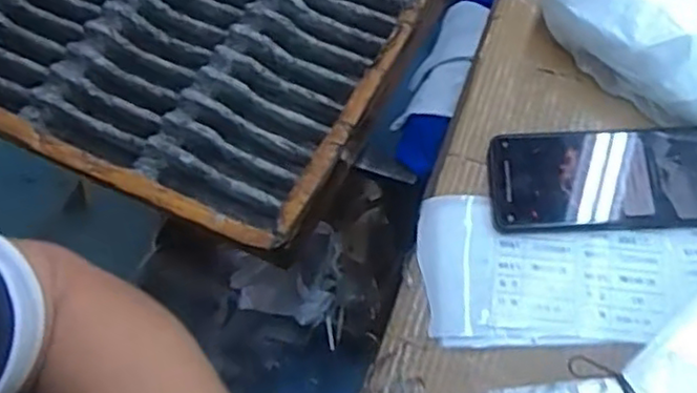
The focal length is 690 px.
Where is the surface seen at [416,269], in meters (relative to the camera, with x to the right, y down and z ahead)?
(0.050, 0.051, 0.500)

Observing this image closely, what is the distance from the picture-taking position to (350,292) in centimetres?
110.2

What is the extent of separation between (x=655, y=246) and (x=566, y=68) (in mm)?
162

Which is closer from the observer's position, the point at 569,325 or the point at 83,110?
the point at 569,325

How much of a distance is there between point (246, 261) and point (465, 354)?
2.113 feet

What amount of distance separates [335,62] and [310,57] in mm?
32

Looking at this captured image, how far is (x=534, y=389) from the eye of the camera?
434 millimetres

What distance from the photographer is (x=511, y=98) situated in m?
0.54

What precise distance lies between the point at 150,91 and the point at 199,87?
7.1cm

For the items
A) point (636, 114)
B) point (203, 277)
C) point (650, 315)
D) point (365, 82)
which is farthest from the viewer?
point (203, 277)

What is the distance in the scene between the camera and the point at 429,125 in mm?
841

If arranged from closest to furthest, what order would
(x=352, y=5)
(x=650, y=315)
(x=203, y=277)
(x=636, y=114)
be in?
(x=650, y=315)
(x=636, y=114)
(x=352, y=5)
(x=203, y=277)

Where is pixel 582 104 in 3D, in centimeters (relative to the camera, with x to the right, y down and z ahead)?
(18.6, -7.3, 53.1)

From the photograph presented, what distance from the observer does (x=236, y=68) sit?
83.3 cm

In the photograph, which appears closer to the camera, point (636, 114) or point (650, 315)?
point (650, 315)

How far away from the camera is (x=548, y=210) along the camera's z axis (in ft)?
1.60

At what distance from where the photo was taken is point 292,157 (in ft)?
2.64

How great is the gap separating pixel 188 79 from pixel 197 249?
1.407ft

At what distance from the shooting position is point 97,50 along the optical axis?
2.832ft

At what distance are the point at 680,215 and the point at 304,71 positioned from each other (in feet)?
1.64

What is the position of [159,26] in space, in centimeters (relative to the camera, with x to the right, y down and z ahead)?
(-23.5, -21.5, 89.2)

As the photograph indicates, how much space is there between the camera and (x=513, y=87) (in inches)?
21.38

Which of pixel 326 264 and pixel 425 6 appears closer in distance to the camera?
pixel 425 6
